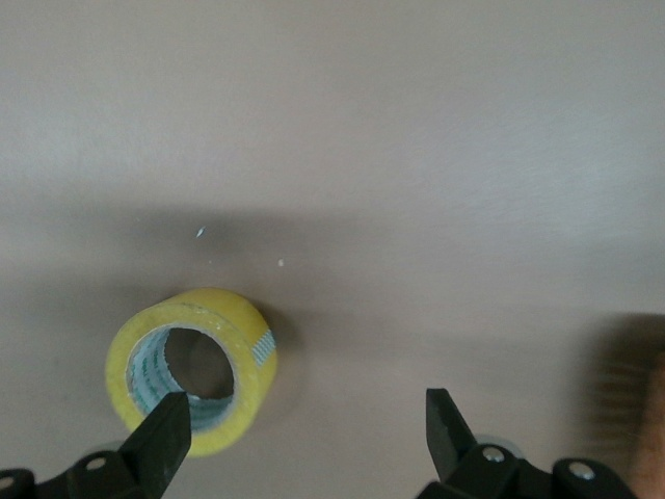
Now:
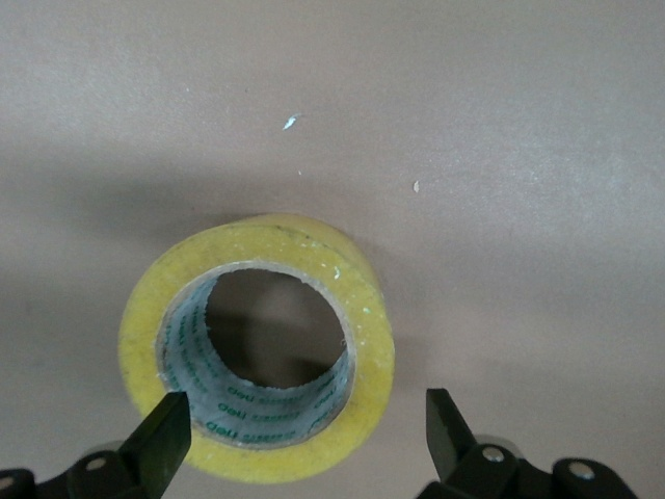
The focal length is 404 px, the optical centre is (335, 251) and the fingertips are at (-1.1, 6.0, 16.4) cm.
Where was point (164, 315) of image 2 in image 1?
[129, 359]
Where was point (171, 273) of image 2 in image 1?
[130, 335]
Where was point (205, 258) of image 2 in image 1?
[147, 324]
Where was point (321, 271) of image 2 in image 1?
[210, 326]
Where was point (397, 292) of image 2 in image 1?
[280, 329]
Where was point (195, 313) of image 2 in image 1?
[156, 355]
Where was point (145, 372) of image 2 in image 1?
[122, 394]
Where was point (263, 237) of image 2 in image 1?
[176, 310]
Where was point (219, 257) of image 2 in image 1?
[154, 323]
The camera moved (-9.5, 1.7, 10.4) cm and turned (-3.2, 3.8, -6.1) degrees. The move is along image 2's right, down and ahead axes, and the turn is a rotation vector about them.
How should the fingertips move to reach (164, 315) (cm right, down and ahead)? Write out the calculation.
Same point in image 1: (129, 359)
Lens distortion: small
With the camera's turn undone = (129, 359) rotated by (3.2, -3.8, 6.1) degrees = (87, 314)
Shift in x = 87 - 164 = -77 px
Pixels from centre = 87 - 335 = -248 px
Depth = (focal length * move right - pixels from centre * move ahead) / shift = (404 * (-9.5) - (-248) * 10.4) / (-77) = (-3838 - (-2579.2)) / (-77) = -1258.8 / (-77) = 16.3 cm
Right of the camera = (x - centre x) * depth / focal length = (164 - 335) * 16.3 / 404 = -6.9 cm
Down from the camera = (y - centre y) * depth / focal length = (315 - 251) * 16.3 / 404 = 2.6 cm
From the fingertips = (right, down, depth) - fingertips = (-6.9, 2.6, 16.3) - (-1.1, 6.0, 16.4) = (-5.8, -3.4, -0.1) cm
Between the fingers? no
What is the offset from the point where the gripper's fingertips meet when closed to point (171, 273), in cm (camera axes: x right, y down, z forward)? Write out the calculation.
Same point in image 1: (130, 335)
Lens distortion: small
With the camera's turn undone = (130, 335) rotated by (3.2, -3.8, 6.1) degrees = (90, 290)
Shift in x = 90 - 171 = -81 px
Pixels from centre = 90 - 335 = -245 px
Depth = (focal length * move right - pixels from centre * move ahead) / shift = (404 * (-9.5) - (-245) * 10.4) / (-81) = (-3838 - (-2548)) / (-81) = -1290 / (-81) = 15.9 cm
Right of the camera = (x - centre x) * depth / focal length = (171 - 335) * 15.9 / 404 = -6.5 cm
Down from the camera = (y - centre y) * depth / focal length = (273 - 251) * 15.9 / 404 = 0.9 cm
From the fingertips = (right, down, depth) - fingertips = (-6.5, 0.9, 15.9) - (-1.1, 6.0, 16.4) = (-5.4, -5.1, -0.5) cm
Between the fingers? no
